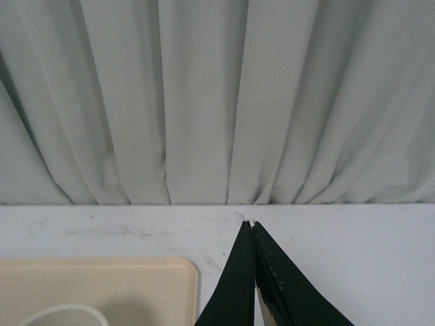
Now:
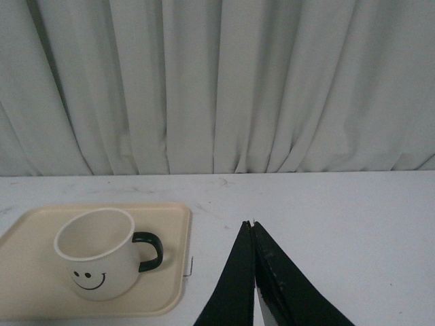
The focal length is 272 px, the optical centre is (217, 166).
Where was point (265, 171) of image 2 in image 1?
[293, 202]
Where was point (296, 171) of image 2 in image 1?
[333, 202]
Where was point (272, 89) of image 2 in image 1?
[316, 103]
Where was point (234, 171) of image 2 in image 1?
[253, 202]
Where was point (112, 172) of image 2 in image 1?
[96, 201]
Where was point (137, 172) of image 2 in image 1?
[129, 202]
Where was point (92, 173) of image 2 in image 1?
[71, 201]
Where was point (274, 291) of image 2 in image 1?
on the gripper
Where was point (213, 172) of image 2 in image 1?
[226, 203]
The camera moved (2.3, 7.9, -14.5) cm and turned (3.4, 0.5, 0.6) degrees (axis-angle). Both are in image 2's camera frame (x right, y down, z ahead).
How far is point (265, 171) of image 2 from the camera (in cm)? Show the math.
Match in image 1: (293, 202)
Lens distortion: small
Corrected for the turn = (293, 202) rotated by (-3.4, -0.5, -0.6) degrees = (292, 218)
Parallax in y = 218 - 171 = 47 px
Pixels from centre = 218 - 166 = 52 px
Depth = (focal length * move down - pixels from centre * move ahead) / parallax = (272 * 7.9 - 52 * (-14.5)) / 47 = (2148.8 - (-754)) / 47 = 2902.8 / 47 = 61.8 cm
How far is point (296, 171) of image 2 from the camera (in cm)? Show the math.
Match in image 1: (333, 202)
Lens distortion: small
Corrected for the turn = (333, 202) rotated by (-3.4, -0.5, -0.6) degrees = (332, 217)
Parallax in y = 217 - 171 = 46 px
Pixels from centre = 217 - 166 = 51 px
Depth = (focal length * move down - pixels from centre * move ahead) / parallax = (272 * 7.9 - 51 * (-14.5)) / 46 = (2148.8 - (-739.5)) / 46 = 2888.3 / 46 = 62.8 cm
